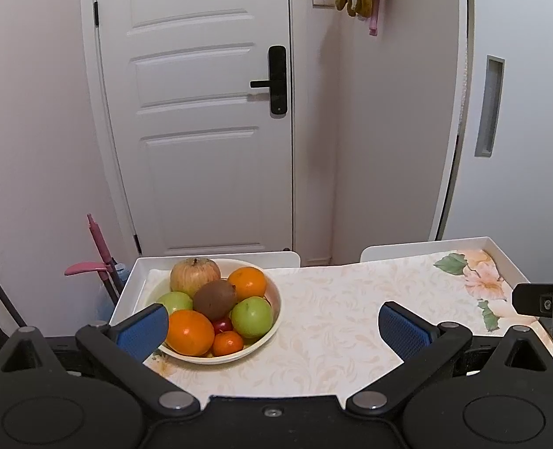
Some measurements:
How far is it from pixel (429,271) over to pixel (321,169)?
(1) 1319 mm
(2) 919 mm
2
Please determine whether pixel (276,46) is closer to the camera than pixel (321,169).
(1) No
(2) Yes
2
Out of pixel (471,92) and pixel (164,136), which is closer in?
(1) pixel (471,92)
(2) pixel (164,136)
1
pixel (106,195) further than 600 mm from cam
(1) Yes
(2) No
1
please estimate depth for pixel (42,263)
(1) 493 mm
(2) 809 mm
2
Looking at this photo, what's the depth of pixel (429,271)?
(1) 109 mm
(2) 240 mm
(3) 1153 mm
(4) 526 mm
4
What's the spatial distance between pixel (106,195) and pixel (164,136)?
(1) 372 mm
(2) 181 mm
1
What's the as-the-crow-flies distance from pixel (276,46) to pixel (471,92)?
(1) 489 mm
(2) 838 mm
2
